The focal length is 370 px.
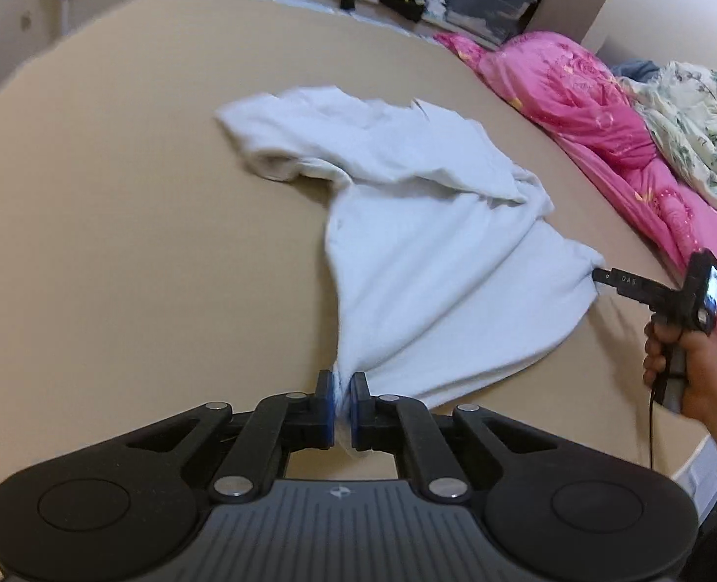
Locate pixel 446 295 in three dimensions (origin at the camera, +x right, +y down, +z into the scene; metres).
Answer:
(0.057, 0.003, 0.234)

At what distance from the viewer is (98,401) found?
0.552ft

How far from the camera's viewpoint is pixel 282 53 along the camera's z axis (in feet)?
1.506

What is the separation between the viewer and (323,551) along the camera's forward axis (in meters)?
0.045

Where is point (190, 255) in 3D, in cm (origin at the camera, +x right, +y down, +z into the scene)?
(-11.7, -2.5, 23.9)

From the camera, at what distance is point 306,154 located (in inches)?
11.18

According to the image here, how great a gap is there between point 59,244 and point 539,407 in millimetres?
386

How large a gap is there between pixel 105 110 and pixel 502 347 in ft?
1.478

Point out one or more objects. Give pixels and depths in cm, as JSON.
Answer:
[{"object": "white T-shirt", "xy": [427, 238], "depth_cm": 25.9}]

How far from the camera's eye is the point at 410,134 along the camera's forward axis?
0.350 metres

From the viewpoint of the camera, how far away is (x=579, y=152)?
2.069ft

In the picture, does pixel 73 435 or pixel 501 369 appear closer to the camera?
pixel 73 435

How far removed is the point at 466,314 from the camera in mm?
248

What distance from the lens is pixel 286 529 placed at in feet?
0.163

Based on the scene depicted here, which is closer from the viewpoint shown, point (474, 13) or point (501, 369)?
point (501, 369)

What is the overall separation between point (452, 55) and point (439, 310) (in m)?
0.783

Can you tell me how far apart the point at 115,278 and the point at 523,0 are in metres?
2.395

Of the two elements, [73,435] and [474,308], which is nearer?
[73,435]
